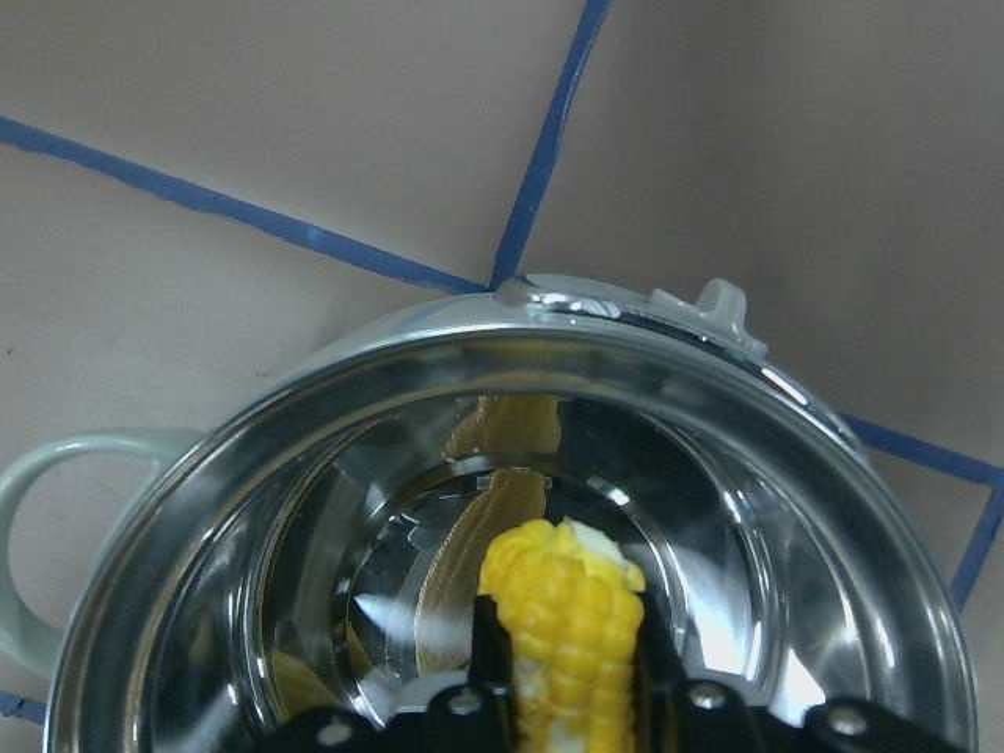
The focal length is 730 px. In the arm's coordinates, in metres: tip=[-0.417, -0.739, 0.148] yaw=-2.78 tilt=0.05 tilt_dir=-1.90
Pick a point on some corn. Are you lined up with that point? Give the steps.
Corn: pixel (562, 587)
Going straight down, the gripper lands at: (562, 640)
Gap right in the picture ≈ 0.000 m
Gap up in the picture ≈ 0.014 m
Picture right, in the arm's axes = (cos(yaw), sin(yaw)) = (cos(-2.78), sin(-2.78)) = (-0.935, -0.354)
Picture up, in the arm's axes = (-sin(yaw), cos(yaw)) = (0.354, -0.935)
Move = gap right × picture right + gap up × picture up = 0.000 × (-0.935, -0.354) + 0.014 × (0.354, -0.935) = (0.005, -0.013) m
Target = tip + move = (-0.417, -0.739) + (0.005, -0.013) = (-0.412, -0.752) m
Distance to move = √(0.005² + (-0.013)²) = 0.014 m
Lined up (within 0.02 m)? 0.014 < 0.02, so yes
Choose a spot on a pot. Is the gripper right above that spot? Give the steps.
Pot: pixel (267, 584)
Going straight down, the gripper lands at: (562, 640)
Gap right in the picture ≈ -0.091 m
Gap up in the picture ≈ -0.016 m (measured parallel to the ground, though from here the point appears above the landing spot)
Picture right, in the arm's axes = (cos(yaw), sin(yaw)) = (cos(-2.78), sin(-2.78)) = (-0.935, -0.354)
Picture up, in the arm's axes = (-sin(yaw), cos(yaw)) = (0.354, -0.935)
Move = gap right × picture right + gap up × picture up = -0.091 × (-0.935, -0.354) + (-0.016) × (0.354, -0.935) = (0.079, 0.047) m
Target = tip + move = (-0.417, -0.739) + (0.079, 0.047) = (-0.338, -0.692) m
Distance to move = √(0.079² + 0.047²) = 0.092 m
Lined up (within 0.02 m)? 0.092 ≥ 0.02, so no
